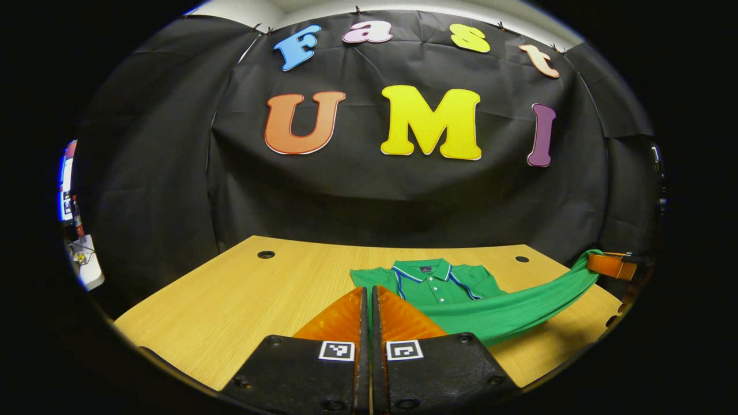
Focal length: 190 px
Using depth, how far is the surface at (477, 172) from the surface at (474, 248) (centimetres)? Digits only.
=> 29.9
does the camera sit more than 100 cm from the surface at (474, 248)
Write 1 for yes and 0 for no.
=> 0
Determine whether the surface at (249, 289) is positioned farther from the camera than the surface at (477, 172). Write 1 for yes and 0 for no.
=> 0
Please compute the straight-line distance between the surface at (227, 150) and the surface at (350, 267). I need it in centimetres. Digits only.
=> 66.0
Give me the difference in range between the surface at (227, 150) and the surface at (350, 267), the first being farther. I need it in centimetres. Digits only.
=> 7.8
